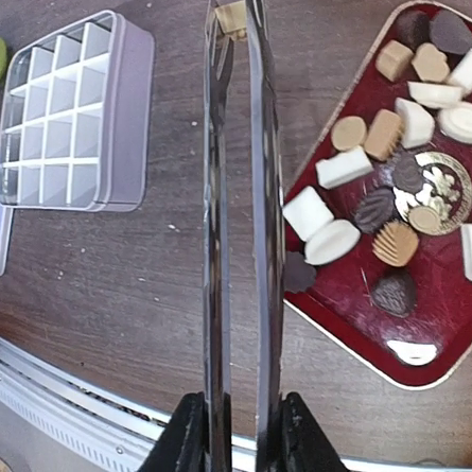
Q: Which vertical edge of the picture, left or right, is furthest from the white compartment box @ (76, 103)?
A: right
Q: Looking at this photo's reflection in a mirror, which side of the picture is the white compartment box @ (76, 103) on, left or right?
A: right
